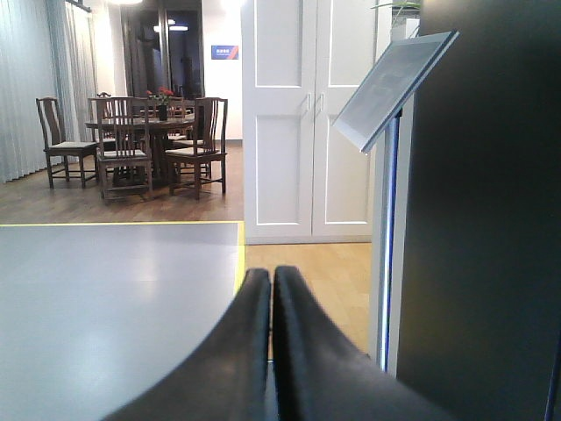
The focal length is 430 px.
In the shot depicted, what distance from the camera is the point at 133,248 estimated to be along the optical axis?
9.856 feet

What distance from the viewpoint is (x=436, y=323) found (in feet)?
3.325

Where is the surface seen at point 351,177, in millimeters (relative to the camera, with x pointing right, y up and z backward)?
(558, 91, -2935)

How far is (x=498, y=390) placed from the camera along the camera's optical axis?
2.482 feet

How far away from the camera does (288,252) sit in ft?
9.479

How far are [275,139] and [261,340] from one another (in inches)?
108.65

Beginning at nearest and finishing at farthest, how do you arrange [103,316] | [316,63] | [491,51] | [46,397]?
[491,51]
[46,397]
[103,316]
[316,63]

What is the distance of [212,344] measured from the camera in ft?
0.270

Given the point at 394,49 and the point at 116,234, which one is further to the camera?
the point at 116,234

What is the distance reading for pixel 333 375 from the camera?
70mm

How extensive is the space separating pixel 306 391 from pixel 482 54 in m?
0.859

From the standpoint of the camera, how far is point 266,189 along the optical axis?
114.99 inches

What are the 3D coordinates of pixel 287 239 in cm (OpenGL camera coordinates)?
(12.2, -34.0, -300.9)

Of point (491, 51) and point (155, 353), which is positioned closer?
point (491, 51)

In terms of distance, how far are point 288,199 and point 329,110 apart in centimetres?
65.4

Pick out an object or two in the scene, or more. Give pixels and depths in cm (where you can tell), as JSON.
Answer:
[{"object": "small blue sign", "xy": [225, 53]}, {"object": "slanted board", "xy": [392, 79], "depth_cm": 70.1}]

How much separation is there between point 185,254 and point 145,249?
1.073ft

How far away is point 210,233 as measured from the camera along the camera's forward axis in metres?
3.212
